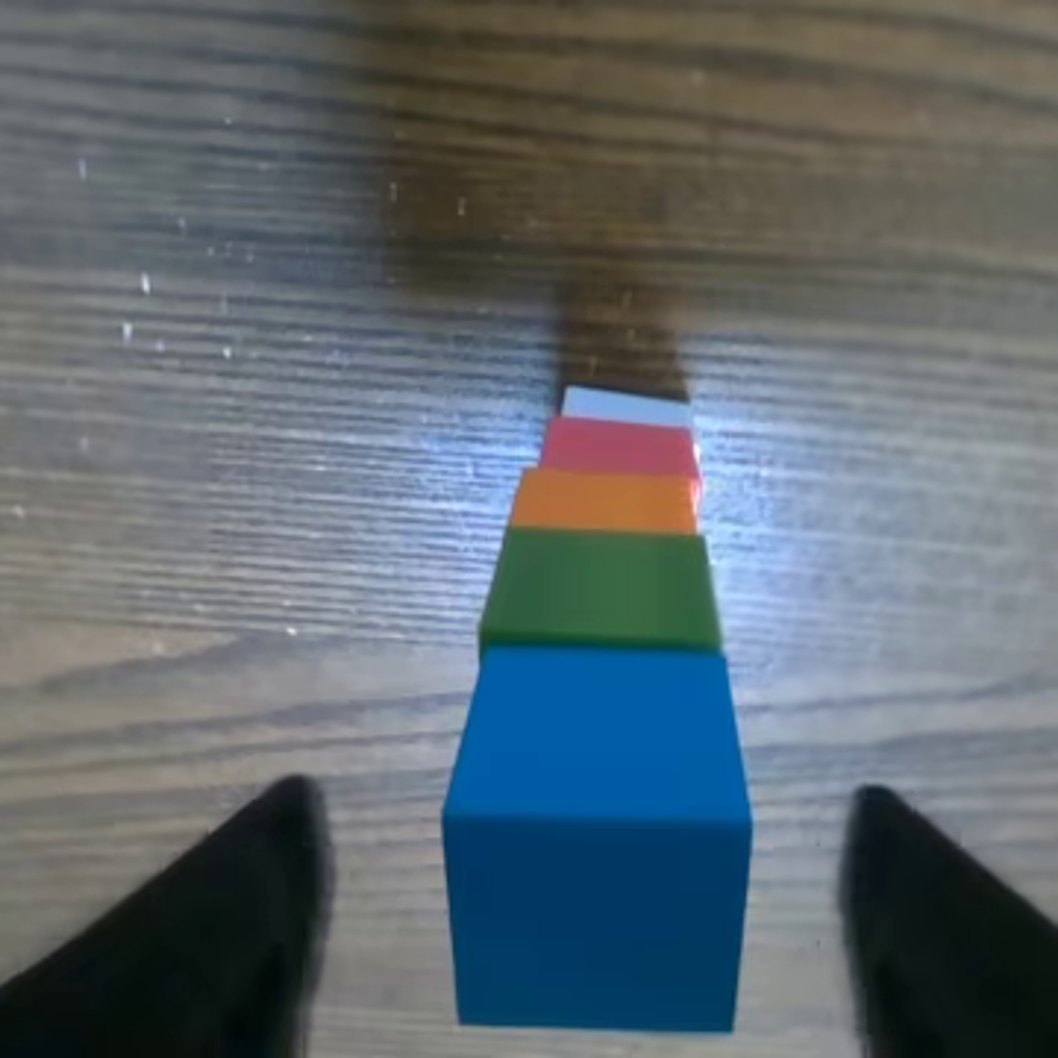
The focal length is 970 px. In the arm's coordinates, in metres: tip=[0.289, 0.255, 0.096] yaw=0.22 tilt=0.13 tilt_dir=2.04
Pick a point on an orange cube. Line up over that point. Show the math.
Orange cube: pixel (580, 501)
Spot straight below the gripper: (583, 834)
Offset right in the image ≈ -0.002 m
Offset up in the image ≈ 0.021 m
Image right, in the arm's axes = (cos(yaw), sin(yaw)) = (cos(0.22), sin(0.22)) = (0.976, 0.218)
Image up, in the arm's axes = (-sin(yaw), cos(yaw)) = (-0.218, 0.976)
Move = offset right × image right + offset up × image up = -0.002 × (0.976, 0.218) + 0.021 × (-0.218, 0.976) = (-0.007, 0.020) m
Target = tip + move = (0.289, 0.255) + (-0.007, 0.020) = (0.282, 0.275) m
Distance to move = √((-0.007)² + 0.020²) = 0.021 m
Lined up before moving (within 0.02 m)? 0.021 ≥ 0.02, so no
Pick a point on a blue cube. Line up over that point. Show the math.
Blue cube: pixel (595, 818)
Spot straight below the gripper: (583, 834)
Offset right in the image ≈ 0.002 m
Offset up in the image ≈ 0.016 m
Image right, in the arm's axes = (cos(yaw), sin(yaw)) = (cos(0.22), sin(0.22)) = (0.976, 0.218)
Image up, in the arm's axes = (-sin(yaw), cos(yaw)) = (-0.218, 0.976)
Move = offset right × image right + offset up × image up = 0.002 × (0.976, 0.218) + 0.016 × (-0.218, 0.976) = (-0.002, 0.016) m
Target = tip + move = (0.289, 0.255) + (-0.002, 0.016) = (0.287, 0.271) m
Distance to move = √((-0.002)² + 0.016²) = 0.016 m
Lined up before moving (within 0.02 m)? 0.016 < 0.02, so yes
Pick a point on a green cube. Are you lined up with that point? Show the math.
Green cube: pixel (595, 589)
Spot straight below the gripper: (583, 834)
Offset right in the image ≈ 0.000 m
Offset up in the image ≈ 0.019 m
Image right, in the arm's axes = (cos(yaw), sin(yaw)) = (cos(0.22), sin(0.22)) = (0.976, 0.218)
Image up, in the arm's axes = (-sin(yaw), cos(yaw)) = (-0.218, 0.976)
Move = offset right × image right + offset up × image up = 0.000 × (0.976, 0.218) + 0.019 × (-0.218, 0.976) = (-0.004, 0.019) m
Target = tip + move = (0.289, 0.255) + (-0.004, 0.019) = (0.285, 0.274) m
Distance to move = √((-0.004)² + 0.019²) = 0.019 m
Lined up (within 0.02 m)? 0.019 < 0.02, so yes
